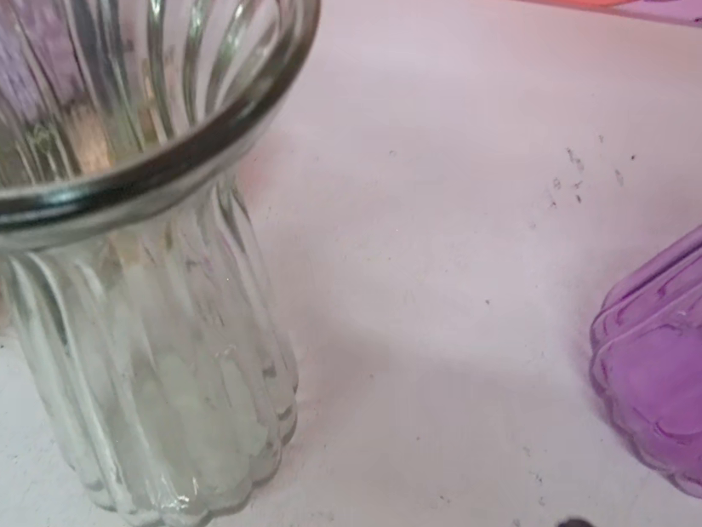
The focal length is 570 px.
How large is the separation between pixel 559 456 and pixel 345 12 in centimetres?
32.7

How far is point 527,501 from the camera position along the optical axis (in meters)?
0.275

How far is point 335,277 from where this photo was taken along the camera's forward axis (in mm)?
320

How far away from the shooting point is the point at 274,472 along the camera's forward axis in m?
0.259

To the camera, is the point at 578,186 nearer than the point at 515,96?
Yes

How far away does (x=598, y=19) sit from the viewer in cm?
46.9

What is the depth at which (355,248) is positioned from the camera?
0.331m

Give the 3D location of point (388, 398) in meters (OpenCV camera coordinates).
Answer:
(0.015, 0.061, 0.289)

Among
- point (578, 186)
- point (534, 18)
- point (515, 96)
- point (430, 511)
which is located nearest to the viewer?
point (430, 511)

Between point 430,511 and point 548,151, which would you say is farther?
point 548,151

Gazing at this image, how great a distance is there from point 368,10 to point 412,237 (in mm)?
205

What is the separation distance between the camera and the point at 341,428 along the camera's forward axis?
27.9cm

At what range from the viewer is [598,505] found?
27.9 centimetres

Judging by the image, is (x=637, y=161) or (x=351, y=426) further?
(x=637, y=161)

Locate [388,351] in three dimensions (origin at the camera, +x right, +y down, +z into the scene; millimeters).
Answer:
(16, 42, 302)

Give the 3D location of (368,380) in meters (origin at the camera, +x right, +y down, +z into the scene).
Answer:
(0.006, 0.054, 0.292)

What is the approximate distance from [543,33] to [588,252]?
0.189m

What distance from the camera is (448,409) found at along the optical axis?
291mm

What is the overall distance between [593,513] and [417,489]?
78 mm

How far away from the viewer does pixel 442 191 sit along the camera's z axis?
360 mm

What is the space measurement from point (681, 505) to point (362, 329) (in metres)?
0.157

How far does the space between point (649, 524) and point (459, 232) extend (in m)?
0.156

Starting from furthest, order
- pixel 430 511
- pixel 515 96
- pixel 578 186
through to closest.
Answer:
pixel 515 96 > pixel 578 186 > pixel 430 511
